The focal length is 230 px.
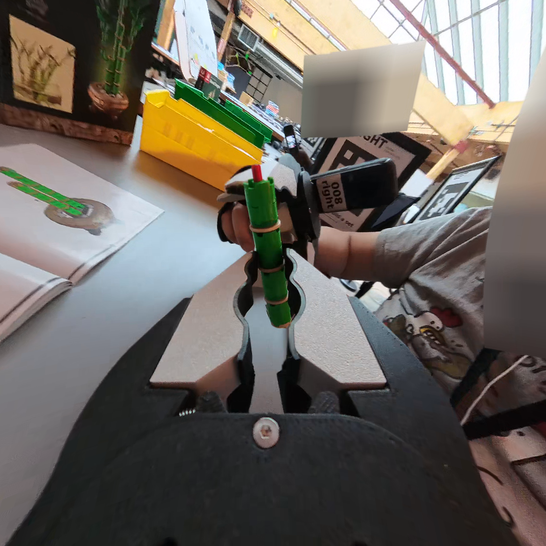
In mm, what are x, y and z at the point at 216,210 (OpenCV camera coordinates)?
(-114, -127, 463)

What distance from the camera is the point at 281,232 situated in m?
0.253

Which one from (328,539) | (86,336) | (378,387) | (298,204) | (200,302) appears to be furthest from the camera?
(298,204)

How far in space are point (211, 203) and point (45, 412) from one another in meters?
0.407

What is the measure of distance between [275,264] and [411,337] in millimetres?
266

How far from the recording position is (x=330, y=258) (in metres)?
0.450

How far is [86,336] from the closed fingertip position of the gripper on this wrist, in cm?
15.3

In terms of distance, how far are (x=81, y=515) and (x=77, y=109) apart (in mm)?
506

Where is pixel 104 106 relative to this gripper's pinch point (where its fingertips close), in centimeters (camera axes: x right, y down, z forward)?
(-27.9, -26.2, 22.9)

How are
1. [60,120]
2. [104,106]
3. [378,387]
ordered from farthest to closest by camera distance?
[104,106]
[60,120]
[378,387]

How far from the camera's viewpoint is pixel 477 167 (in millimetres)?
727

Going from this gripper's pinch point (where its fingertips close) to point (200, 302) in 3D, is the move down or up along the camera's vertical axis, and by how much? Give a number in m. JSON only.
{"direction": "down", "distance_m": 0.026}

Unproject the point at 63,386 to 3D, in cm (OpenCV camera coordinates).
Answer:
(-13.2, 7.1, 14.4)

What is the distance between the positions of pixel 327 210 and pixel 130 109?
0.424m

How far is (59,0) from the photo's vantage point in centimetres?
27.5

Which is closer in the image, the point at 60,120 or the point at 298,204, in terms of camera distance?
the point at 298,204

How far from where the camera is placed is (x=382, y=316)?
1.216 feet

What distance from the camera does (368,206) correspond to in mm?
241

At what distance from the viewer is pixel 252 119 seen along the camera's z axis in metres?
1.387

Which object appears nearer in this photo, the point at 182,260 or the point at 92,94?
the point at 182,260

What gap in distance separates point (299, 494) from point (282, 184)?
0.554 ft

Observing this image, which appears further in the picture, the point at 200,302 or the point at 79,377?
the point at 79,377

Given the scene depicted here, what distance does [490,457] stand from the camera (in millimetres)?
217

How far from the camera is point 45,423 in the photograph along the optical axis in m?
0.129

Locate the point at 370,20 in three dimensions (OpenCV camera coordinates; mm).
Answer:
(1985, -5149, 4668)

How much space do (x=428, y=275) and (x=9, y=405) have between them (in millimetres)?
448

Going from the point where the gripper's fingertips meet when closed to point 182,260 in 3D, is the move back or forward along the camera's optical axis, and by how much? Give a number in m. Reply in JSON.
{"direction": "forward", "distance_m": 0.142}
